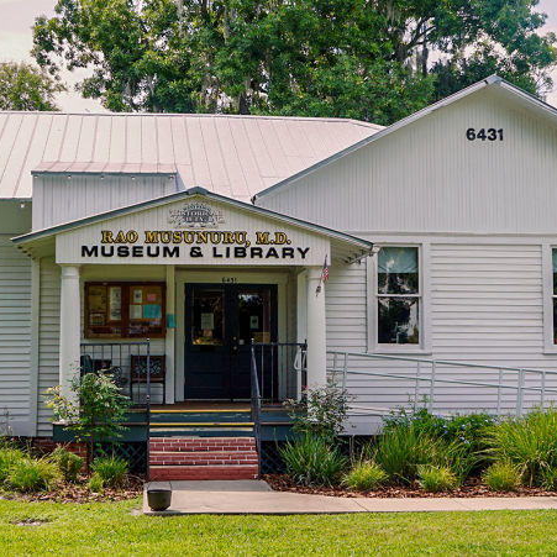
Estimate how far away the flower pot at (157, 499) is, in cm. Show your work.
Opposite edges: (146, 497), (171, 497)
True size ≈ 27.5 cm
Size in the image = 171 − 146 = 25 px
Focal length ≈ 790 px
Depth = focal length × true size / size in the image = 790 × 27.5 / 25 = 869.0 cm
